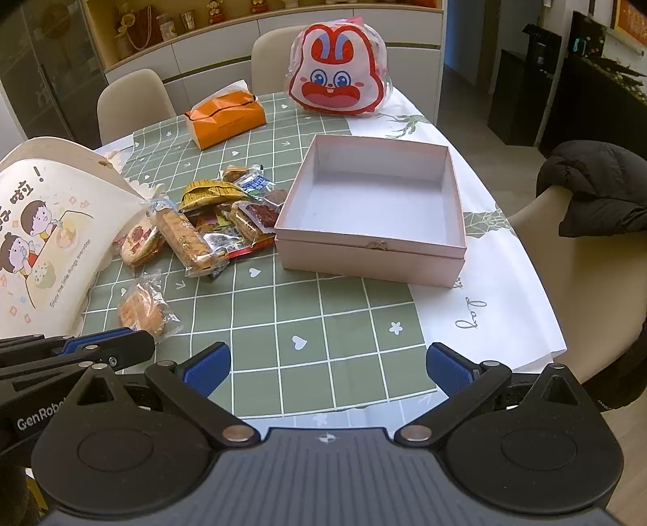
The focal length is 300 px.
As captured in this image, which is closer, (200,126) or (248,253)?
(248,253)

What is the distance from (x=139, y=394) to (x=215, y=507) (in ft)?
0.18

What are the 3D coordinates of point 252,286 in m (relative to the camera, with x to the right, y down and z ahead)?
(-0.088, 0.016, 0.349)

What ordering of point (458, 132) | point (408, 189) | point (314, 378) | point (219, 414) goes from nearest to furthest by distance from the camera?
point (219, 414)
point (314, 378)
point (408, 189)
point (458, 132)

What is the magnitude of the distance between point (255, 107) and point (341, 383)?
55.7 cm

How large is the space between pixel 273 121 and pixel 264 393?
0.55 meters

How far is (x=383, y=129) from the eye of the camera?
53.8 cm

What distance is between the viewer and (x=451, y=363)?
10.2 cm

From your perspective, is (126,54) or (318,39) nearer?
(318,39)

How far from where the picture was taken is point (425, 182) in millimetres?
431

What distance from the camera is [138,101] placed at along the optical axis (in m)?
1.04

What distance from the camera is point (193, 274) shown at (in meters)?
0.31

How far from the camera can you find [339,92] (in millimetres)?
535

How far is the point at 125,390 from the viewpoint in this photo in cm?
6.3

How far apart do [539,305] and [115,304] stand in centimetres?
55.6

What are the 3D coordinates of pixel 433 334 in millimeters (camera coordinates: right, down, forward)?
(110, 64, 297)

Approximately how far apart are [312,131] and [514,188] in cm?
161.4

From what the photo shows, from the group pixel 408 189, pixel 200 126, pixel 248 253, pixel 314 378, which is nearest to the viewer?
pixel 314 378

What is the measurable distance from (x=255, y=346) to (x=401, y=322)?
156mm

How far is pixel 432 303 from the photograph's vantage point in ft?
1.04

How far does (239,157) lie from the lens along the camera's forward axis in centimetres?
51.9

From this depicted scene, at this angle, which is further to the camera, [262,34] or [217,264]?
[262,34]

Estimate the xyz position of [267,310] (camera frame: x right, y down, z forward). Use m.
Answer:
(-0.066, 0.042, 0.328)
